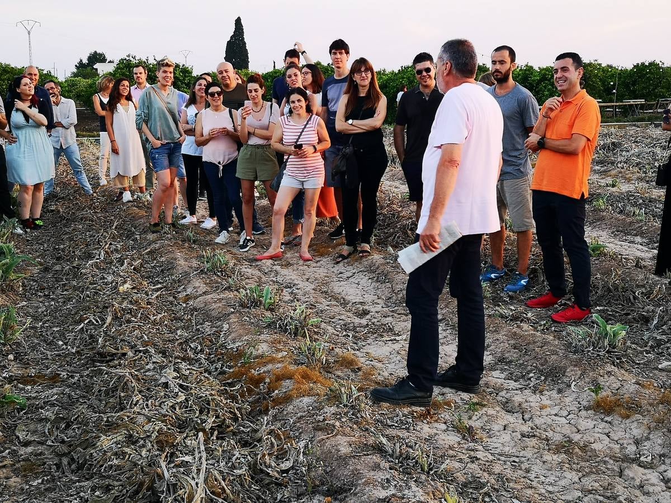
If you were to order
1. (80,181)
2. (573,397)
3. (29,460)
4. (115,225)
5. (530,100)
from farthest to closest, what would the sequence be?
(80,181) > (115,225) > (530,100) > (573,397) > (29,460)

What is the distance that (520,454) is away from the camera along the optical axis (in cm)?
347

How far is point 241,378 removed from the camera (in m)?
4.30

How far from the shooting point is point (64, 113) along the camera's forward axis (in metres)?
10.4

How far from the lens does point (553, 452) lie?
347 cm

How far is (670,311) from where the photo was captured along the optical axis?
5.05 metres

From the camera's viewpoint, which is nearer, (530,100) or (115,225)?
(530,100)

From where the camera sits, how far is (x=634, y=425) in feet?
12.0

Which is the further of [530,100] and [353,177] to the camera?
[353,177]

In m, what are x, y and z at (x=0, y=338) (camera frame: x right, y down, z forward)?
(-2.56, 0.66, 4.81)

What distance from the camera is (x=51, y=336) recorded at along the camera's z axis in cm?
514

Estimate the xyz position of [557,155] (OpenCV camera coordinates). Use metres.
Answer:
(1.78, -0.77, 5.05)

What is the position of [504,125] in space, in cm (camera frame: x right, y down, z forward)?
(155, -116, 579)

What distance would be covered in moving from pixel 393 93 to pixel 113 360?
2509 centimetres

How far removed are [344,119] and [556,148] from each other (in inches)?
96.3

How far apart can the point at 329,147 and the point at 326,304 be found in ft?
7.06

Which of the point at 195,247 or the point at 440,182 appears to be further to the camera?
the point at 195,247

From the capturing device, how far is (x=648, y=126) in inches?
824

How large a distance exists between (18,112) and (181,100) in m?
2.08

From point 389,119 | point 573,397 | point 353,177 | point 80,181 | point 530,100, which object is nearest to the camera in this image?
point 573,397

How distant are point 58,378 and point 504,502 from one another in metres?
3.08

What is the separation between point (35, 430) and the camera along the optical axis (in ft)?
12.2

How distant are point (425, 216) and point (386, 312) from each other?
7.52 ft
